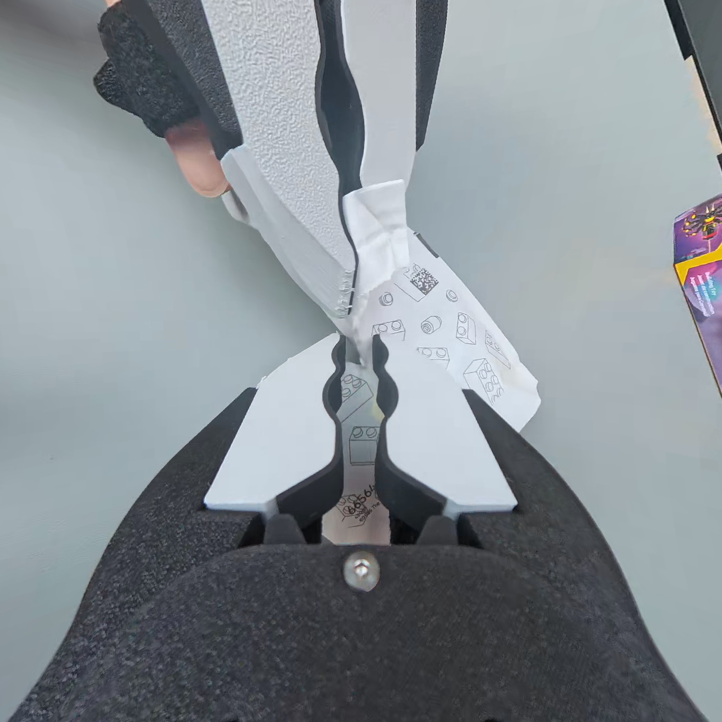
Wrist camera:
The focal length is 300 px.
Seen from the camera, the bag @ (449,332) lies at a depth of 148 mm.
The range offset of the purple box @ (699,281) beyond the surface at (374,220) is 124 mm.
The range from the camera to the surface at (184,287) is 144 mm.
The surface at (654,271) is at a depth of 224 mm.
The depth of the surface at (153,357) is 137 mm.
Seen from the camera, the surface at (71,39) lies at a depth of 143 mm.
The surface at (143,319) appears at a camera distance of 138 mm.
In the real scene, the surface at (184,287) and the bag @ (449,332) are separated by 129 mm, point to point.
